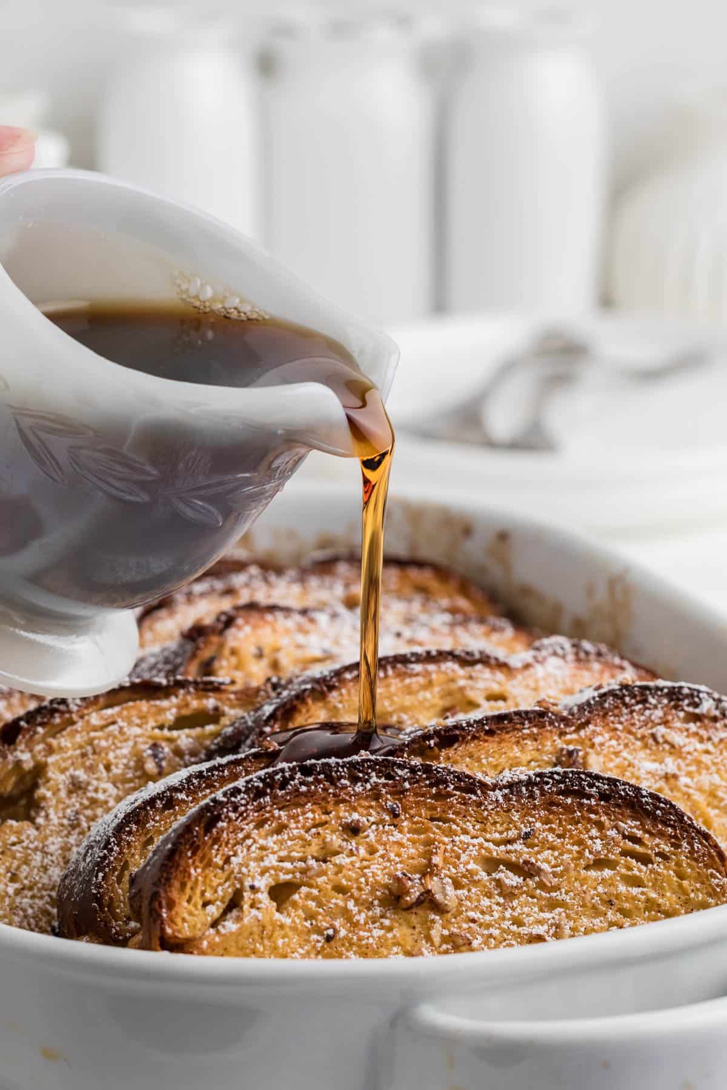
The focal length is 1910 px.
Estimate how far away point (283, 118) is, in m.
0.84
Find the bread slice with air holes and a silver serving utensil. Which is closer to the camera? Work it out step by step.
Bread slice with air holes: pixel (436, 689), depth ≈ 43.2 cm
Silver serving utensil: pixel (534, 392), depth ≈ 67.7 cm
Compare the depths: 43.2 < 67.7
Closer to the camera: bread slice with air holes
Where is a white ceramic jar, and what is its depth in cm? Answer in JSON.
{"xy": [351, 163], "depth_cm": 84.5}
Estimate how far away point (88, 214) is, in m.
0.37
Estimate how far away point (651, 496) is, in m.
0.56
